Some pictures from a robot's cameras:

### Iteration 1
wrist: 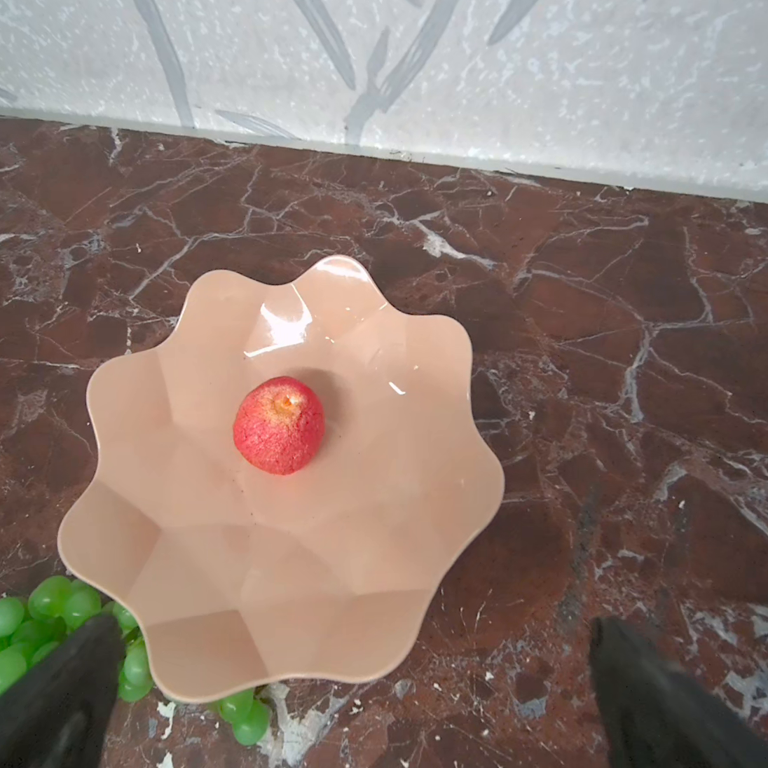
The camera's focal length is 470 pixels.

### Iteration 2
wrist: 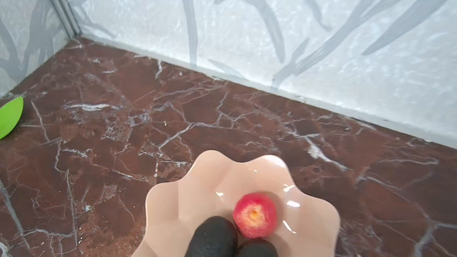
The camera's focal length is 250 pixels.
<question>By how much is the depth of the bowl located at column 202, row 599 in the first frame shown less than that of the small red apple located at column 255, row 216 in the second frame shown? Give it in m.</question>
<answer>0.04 m</answer>
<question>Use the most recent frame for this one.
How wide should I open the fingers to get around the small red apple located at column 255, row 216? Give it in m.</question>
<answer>approx. 0.06 m</answer>
